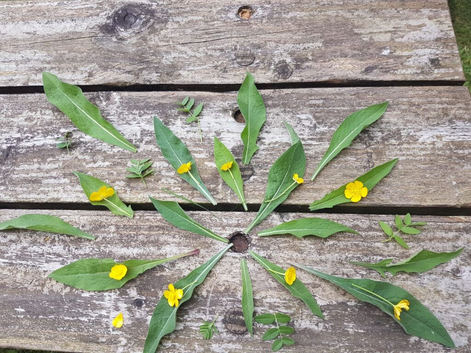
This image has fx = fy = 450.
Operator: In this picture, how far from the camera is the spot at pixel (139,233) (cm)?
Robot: About 52.6 centimetres
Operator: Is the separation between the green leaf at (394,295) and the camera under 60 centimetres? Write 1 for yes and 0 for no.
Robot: 1
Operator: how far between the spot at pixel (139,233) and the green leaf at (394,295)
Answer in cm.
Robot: About 29.2 centimetres
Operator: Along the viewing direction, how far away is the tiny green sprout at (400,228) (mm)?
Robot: About 501 millimetres
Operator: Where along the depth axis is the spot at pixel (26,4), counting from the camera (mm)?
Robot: About 620 millimetres
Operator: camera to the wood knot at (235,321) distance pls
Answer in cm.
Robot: About 49.0 centimetres
